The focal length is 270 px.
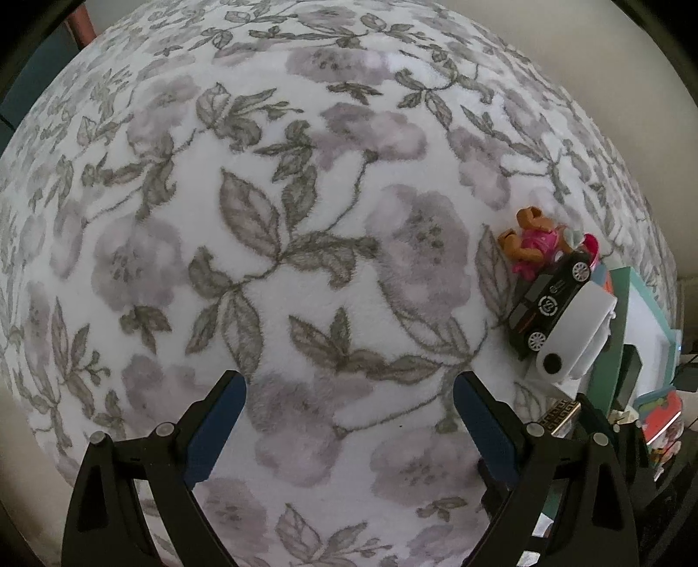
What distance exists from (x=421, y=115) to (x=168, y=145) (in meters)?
0.17

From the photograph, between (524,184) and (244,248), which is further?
(524,184)

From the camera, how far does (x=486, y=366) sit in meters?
0.14

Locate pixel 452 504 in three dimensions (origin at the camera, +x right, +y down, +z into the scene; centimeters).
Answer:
(6.8, 13.4, 12.7)

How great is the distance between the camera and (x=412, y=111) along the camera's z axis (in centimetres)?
14.5

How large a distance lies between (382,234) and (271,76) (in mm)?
143

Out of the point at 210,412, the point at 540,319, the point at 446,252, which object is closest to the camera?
the point at 210,412

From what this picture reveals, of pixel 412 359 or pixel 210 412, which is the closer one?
pixel 210 412

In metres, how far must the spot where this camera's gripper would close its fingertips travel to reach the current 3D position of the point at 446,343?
0.05

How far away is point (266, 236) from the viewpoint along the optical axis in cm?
12.6

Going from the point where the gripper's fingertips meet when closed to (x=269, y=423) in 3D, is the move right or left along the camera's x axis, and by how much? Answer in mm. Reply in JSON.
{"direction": "left", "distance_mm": 38}

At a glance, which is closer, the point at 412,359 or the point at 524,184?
the point at 412,359

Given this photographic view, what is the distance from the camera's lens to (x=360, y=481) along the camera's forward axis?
0.12 meters

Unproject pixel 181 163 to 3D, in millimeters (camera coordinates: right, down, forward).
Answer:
(-99, -81, 122)

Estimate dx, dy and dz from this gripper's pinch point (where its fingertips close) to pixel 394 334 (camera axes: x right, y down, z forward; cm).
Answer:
(2.3, -1.8, 0.0)

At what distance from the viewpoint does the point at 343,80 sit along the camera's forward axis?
14.1cm

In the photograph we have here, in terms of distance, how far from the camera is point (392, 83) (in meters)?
0.15

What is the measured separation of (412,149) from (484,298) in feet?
0.33

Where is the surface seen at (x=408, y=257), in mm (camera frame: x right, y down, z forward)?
(31, -22, 135)

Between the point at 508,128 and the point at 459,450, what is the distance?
0.24 metres

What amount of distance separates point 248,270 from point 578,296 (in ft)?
0.51

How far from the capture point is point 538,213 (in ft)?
0.47

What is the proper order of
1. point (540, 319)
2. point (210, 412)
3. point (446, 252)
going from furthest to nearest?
point (446, 252), point (540, 319), point (210, 412)

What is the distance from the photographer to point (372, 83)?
0.471 ft

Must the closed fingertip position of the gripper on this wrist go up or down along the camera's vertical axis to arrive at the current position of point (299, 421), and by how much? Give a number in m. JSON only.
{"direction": "down", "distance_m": 0.025}

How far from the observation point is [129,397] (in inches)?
4.23

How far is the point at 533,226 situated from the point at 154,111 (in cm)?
26.8
